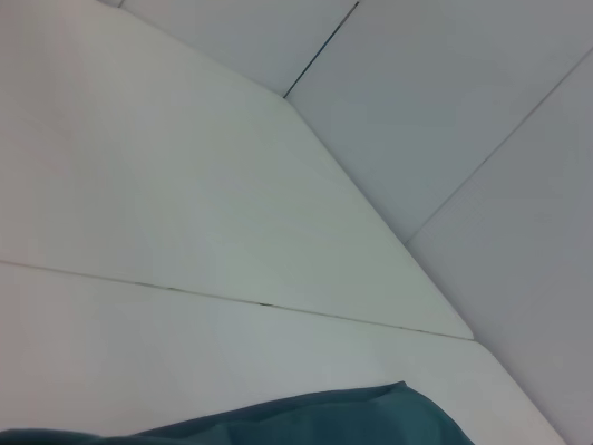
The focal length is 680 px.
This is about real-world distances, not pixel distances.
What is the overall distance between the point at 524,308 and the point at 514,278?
4.5cm

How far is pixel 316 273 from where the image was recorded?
0.745m

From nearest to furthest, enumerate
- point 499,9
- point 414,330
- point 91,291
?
point 91,291
point 414,330
point 499,9

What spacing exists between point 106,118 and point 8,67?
0.101 meters

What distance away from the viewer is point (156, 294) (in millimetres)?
501

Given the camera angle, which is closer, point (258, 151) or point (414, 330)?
point (414, 330)

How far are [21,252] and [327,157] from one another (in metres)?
0.787

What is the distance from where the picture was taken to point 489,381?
2.827 ft

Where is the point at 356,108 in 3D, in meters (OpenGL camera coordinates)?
(0.104, 0.200, -1.202)

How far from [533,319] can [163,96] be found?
0.579m

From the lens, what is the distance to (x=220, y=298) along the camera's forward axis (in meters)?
0.562

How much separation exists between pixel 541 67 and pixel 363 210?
328mm

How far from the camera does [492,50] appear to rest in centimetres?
106.4

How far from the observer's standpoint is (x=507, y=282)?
3.221 ft

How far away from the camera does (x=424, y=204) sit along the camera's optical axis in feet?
3.580

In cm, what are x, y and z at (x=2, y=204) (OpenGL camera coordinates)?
(-20.0, 1.2, -45.9)

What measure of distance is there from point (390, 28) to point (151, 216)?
0.740 metres

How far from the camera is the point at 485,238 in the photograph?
3.335ft

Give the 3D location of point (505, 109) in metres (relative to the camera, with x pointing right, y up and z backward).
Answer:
(0.311, 0.168, -1.035)

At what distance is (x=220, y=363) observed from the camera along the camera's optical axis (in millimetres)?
489

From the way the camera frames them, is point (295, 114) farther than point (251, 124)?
Yes

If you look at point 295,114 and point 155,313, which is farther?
point 295,114

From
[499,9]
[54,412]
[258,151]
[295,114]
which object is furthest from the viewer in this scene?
[295,114]
